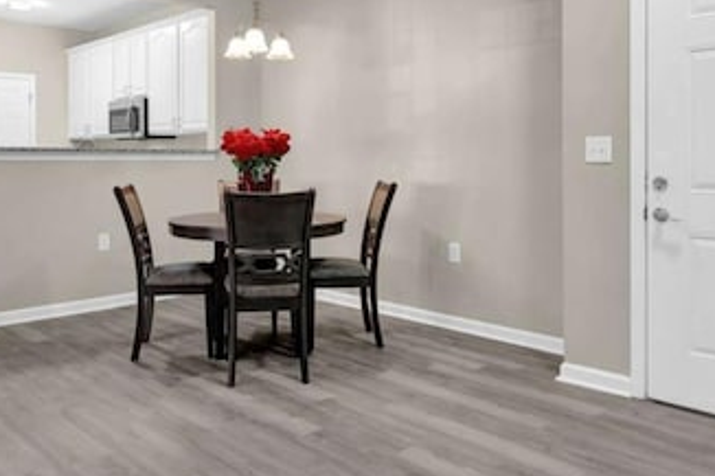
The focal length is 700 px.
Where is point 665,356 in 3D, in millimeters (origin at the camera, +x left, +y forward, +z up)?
(-1303, 3120, -489)

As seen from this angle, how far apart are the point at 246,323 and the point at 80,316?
1.15 m

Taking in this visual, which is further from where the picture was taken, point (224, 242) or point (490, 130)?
point (490, 130)

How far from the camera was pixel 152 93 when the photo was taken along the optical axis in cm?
628

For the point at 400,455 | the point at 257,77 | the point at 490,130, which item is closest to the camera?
the point at 400,455

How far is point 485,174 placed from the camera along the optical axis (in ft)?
13.9

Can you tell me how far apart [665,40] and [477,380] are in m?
1.76

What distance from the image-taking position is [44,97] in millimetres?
7749

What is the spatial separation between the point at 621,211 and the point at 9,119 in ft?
22.1

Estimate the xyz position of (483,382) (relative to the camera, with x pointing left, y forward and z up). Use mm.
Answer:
(-587, 3431, -669)

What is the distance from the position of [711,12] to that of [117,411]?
9.70ft

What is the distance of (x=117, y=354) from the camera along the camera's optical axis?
381cm

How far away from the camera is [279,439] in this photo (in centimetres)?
272

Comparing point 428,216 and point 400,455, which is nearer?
point 400,455

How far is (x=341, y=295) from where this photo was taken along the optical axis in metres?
5.22

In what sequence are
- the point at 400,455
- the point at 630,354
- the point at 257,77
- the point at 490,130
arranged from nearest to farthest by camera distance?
the point at 400,455
the point at 630,354
the point at 490,130
the point at 257,77

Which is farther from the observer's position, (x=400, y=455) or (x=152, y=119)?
(x=152, y=119)

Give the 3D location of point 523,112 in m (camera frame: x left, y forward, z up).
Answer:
(-0.95, 4.03, 0.73)

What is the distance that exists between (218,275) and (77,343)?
1.05m

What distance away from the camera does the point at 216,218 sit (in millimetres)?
3760

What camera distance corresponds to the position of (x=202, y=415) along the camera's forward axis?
2.94m

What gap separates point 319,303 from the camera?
205 inches

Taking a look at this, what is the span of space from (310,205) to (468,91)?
154 cm
